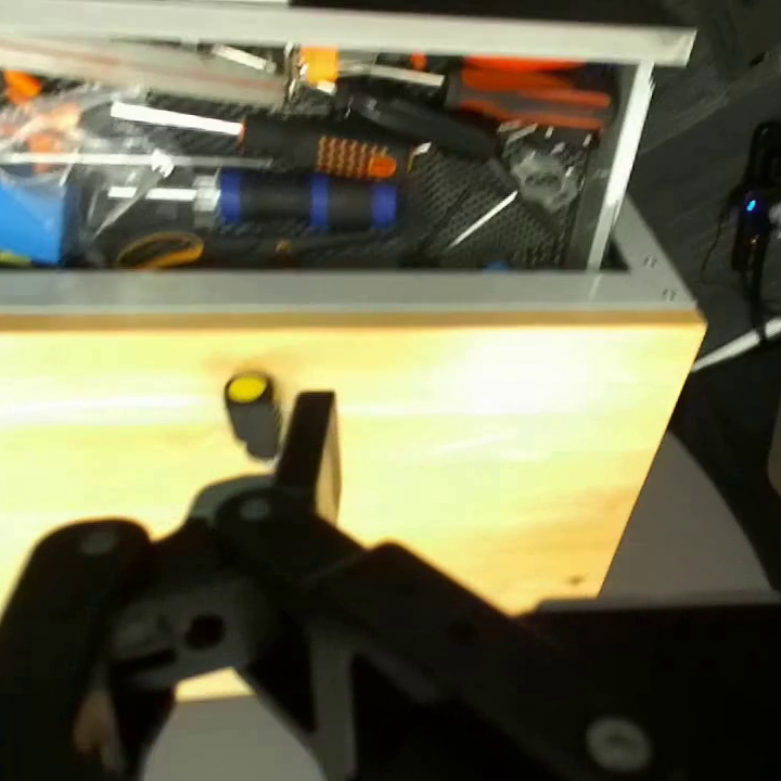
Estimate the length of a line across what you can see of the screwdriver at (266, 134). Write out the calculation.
Actual size ≈ 18.6 cm
Edges: (115, 102), (408, 165)
Size in the image = √((408 − 115)² + (165 − 102)²) = 300 px
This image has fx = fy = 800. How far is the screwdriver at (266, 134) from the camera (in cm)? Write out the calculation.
Distance = focal length × actual size ÷ size in the image = 800 × 18.6 ÷ 300 = 49.6 cm
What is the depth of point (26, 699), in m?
0.079
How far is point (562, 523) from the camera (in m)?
0.683
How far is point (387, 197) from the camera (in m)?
0.546
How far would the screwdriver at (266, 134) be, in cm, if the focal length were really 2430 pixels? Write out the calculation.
Distance = focal length × actual size ÷ size in the image = 2430 × 18.6 ÷ 300 = 150.7 cm
